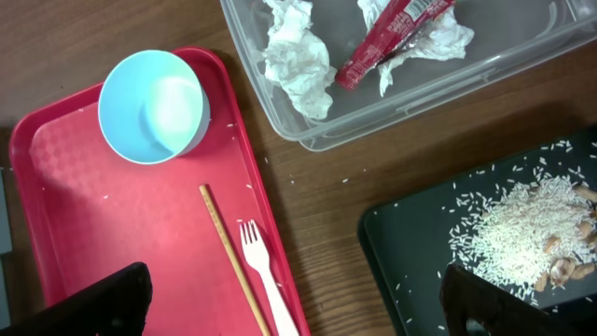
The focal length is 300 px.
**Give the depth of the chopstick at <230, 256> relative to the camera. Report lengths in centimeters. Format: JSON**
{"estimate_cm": 33.8}

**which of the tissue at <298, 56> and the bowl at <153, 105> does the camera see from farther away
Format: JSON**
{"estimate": "bowl"}

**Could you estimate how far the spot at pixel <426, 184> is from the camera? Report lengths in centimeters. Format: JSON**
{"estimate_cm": 31.5}

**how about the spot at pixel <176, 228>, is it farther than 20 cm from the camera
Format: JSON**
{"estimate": true}

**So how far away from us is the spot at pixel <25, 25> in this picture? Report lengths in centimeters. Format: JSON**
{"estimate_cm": 39.5}

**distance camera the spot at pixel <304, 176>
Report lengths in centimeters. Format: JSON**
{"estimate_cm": 33.3}

